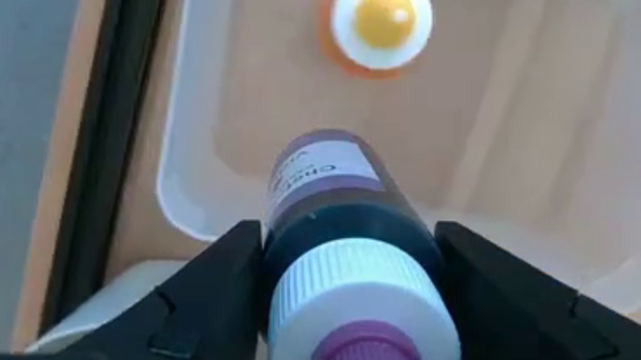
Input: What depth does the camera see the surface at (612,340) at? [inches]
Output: 2.6 in.
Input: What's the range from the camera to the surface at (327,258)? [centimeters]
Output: 8.3 cm.
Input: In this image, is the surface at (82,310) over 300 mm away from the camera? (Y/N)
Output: N.
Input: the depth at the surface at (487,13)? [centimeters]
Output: 24.4 cm.
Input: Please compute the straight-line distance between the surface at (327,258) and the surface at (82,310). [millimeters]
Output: 167 mm.
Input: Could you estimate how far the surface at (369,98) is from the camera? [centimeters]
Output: 25.2 cm.
